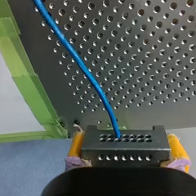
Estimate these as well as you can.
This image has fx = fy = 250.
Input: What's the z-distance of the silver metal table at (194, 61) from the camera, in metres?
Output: 0.34 m
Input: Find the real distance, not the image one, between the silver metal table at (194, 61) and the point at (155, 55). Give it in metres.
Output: 0.06 m
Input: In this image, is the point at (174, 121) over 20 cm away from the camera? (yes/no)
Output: Yes
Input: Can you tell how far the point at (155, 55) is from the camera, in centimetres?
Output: 34 cm
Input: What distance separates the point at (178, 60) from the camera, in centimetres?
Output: 35 cm
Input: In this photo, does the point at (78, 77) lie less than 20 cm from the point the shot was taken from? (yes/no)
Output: No
